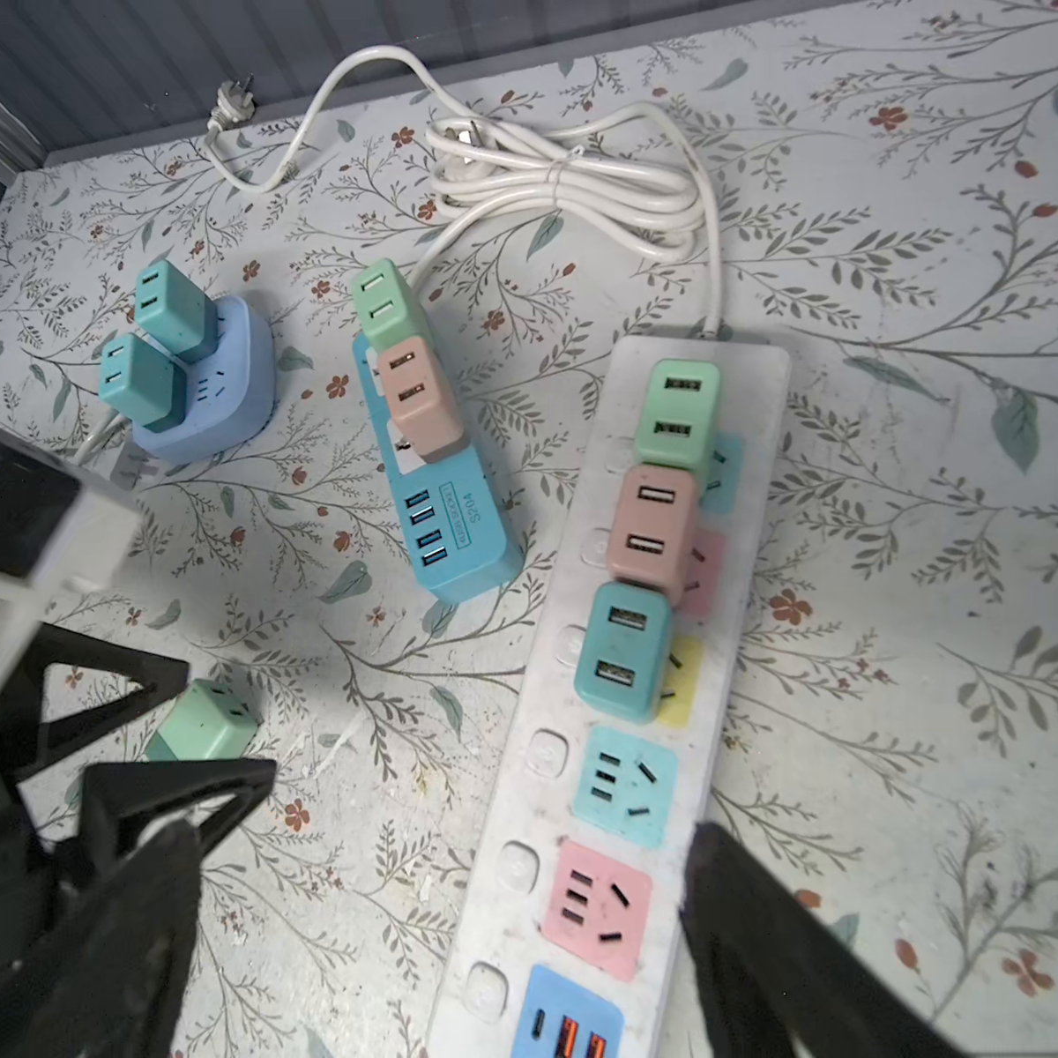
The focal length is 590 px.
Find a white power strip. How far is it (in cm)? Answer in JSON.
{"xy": [511, 905], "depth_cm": 23.0}
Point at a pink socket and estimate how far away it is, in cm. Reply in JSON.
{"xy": [652, 531], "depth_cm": 20.9}
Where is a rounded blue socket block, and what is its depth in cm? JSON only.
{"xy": [229, 380], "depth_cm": 38.0}
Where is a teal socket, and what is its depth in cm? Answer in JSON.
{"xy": [617, 677], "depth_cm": 20.1}
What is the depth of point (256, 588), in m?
0.359
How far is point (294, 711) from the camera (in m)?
0.324
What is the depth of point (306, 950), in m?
0.282
